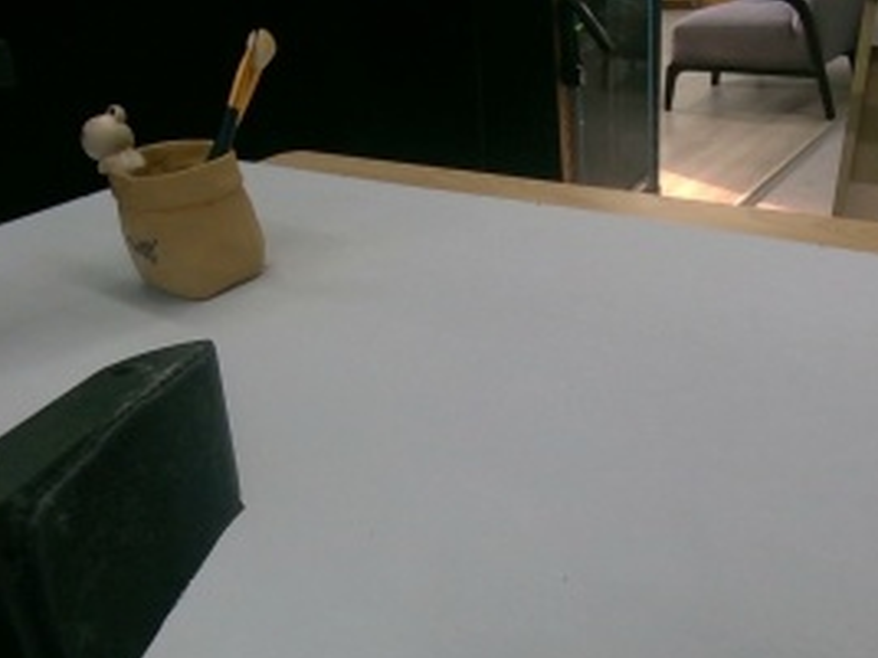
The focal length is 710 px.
The cup at (191, 234) has a width of 0.08 m.
